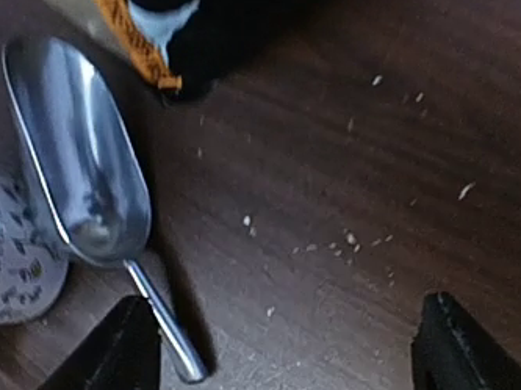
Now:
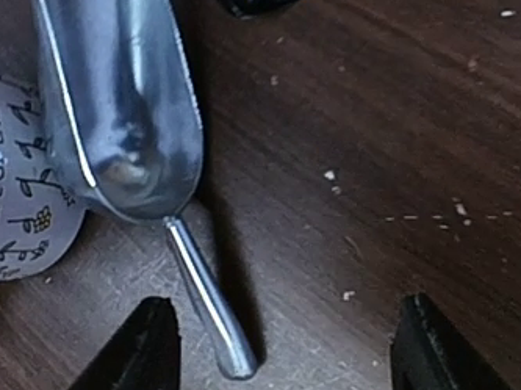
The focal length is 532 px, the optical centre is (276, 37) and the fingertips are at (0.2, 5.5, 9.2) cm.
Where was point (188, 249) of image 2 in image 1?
[146, 286]
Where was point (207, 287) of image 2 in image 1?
[162, 313]
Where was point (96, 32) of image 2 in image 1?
[61, 128]
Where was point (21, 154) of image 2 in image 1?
[14, 222]
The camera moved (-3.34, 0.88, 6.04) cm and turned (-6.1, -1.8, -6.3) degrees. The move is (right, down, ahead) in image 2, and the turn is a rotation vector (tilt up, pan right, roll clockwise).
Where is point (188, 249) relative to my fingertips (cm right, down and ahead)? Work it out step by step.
In image 1: (146, 286)
Lens distortion: too large to triangulate
Depth ≈ 17.7 cm
Right of the camera ≈ -3.1 cm
Down from the camera ≈ 7.5 cm
Offset = (right, down, depth) − fingertips = (-3.1, 7.5, 17.7) − (0.2, 5.5, 9.2) = (-3.3, 2.0, 8.5) cm
Between the fingers? no
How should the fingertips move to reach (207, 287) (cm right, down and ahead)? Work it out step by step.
In image 1: (162, 313)
Lens distortion: too large to triangulate
Depth ≈ 17.3 cm
Right of the camera ≈ -2.5 cm
Down from the camera ≈ 8.8 cm
Offset = (right, down, depth) − fingertips = (-2.5, 8.8, 17.3) − (0.2, 5.5, 9.2) = (-2.7, 3.3, 8.1) cm
Between the fingers? no
